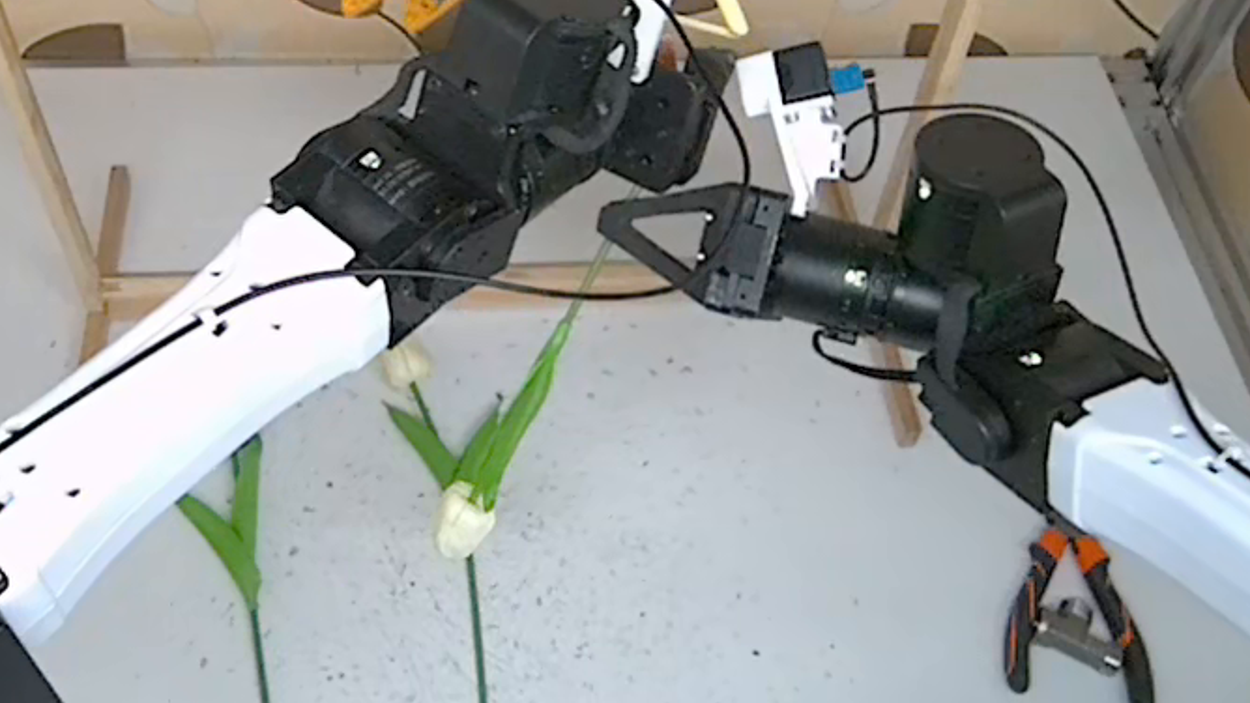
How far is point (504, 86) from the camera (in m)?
0.55
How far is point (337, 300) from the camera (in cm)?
51.8
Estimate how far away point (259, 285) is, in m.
0.52
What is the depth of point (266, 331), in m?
0.51
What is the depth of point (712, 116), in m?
0.66
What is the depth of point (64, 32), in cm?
123.9
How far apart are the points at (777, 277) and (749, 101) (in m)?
0.09
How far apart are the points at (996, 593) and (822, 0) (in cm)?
53.0
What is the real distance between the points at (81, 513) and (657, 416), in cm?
62.3
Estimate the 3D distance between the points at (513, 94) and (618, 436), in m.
0.52
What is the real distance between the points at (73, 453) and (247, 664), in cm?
47.2
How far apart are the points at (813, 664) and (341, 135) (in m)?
0.54
